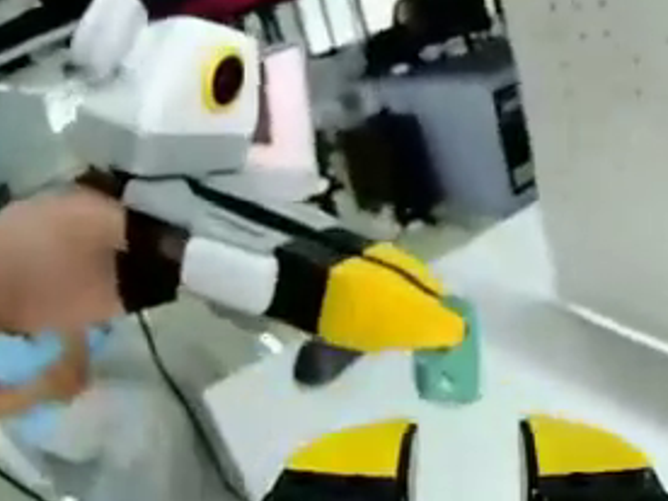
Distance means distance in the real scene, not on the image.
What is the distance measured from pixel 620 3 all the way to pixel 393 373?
0.43 meters

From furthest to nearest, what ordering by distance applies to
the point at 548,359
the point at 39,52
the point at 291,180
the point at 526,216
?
the point at 39,52 → the point at 291,180 → the point at 526,216 → the point at 548,359

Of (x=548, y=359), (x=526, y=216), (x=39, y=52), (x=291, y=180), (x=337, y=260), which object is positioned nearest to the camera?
(x=337, y=260)

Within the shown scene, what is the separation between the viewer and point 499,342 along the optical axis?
1.759 feet

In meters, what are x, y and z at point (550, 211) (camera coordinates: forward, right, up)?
(0.490, 0.220, 0.037)

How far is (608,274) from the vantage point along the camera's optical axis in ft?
1.48

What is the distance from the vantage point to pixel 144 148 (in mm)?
182

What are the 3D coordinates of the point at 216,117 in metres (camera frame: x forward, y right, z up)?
(0.207, -0.051, 0.053)

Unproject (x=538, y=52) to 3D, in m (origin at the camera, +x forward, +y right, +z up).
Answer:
(0.402, 0.176, 0.175)

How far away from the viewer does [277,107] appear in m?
0.88

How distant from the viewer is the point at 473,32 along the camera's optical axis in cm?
282.3

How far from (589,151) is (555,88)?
0.07 m

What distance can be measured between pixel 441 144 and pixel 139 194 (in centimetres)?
253.9

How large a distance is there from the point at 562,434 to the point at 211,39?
0.18 meters

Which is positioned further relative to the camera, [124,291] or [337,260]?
[124,291]

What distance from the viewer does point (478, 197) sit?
2.54 m

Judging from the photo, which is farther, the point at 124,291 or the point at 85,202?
the point at 124,291

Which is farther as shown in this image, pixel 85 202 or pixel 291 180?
pixel 291 180

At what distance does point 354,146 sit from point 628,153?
8.413 feet

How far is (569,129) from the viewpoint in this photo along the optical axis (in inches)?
16.25

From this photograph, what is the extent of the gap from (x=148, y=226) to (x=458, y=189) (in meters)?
2.57

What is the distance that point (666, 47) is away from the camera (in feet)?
0.93

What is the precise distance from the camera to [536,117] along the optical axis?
0.45m
